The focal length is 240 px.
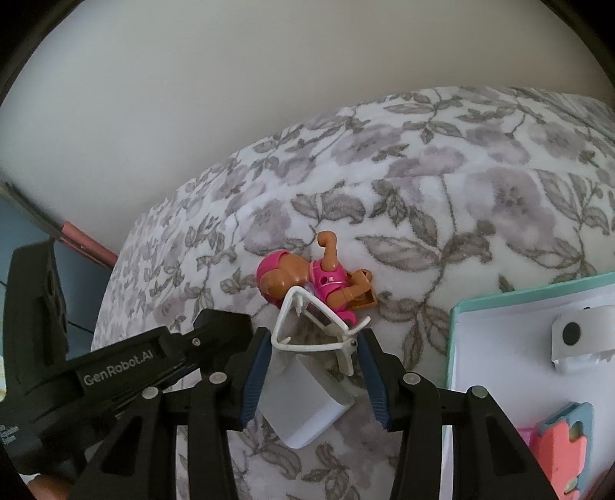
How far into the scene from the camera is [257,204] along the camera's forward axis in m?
0.247

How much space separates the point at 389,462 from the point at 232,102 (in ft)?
1.548

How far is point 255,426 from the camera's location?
142 mm

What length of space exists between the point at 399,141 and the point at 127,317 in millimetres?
508

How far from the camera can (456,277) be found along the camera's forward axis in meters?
0.121

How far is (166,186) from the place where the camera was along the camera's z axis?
502mm

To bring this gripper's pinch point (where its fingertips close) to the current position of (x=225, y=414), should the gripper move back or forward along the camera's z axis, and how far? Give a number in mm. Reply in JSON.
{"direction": "back", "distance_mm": 68}

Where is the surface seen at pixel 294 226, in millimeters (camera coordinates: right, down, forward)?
(-15, -37, 197)

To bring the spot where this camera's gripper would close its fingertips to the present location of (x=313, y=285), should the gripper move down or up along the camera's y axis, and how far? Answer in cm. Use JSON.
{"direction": "up", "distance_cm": 2.8}

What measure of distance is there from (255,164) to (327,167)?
134 millimetres

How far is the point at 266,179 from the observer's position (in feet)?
0.875

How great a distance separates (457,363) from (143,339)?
0.484ft

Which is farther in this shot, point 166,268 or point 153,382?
point 166,268

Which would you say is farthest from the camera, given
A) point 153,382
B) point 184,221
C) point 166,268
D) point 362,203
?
point 184,221

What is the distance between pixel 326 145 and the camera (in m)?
0.239

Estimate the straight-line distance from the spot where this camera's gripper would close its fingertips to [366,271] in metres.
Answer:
0.051

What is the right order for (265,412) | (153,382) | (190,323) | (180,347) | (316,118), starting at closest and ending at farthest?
(153,382) < (180,347) < (265,412) < (190,323) < (316,118)

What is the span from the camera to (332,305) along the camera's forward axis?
0.430 ft

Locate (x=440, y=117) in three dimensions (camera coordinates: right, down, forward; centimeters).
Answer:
(13.0, -15.6, 17.6)

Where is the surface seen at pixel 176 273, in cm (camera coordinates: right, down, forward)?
(-18.7, 0.3, 28.9)

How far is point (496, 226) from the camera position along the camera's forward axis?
0.116 m

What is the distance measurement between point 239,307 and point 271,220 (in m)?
0.083

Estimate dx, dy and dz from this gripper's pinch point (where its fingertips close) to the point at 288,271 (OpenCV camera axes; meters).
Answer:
(-0.015, -0.036, 0.014)

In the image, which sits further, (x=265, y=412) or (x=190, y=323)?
(x=190, y=323)

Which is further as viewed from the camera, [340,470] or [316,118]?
[316,118]

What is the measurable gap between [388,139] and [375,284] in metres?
0.150

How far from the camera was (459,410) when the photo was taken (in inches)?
2.31
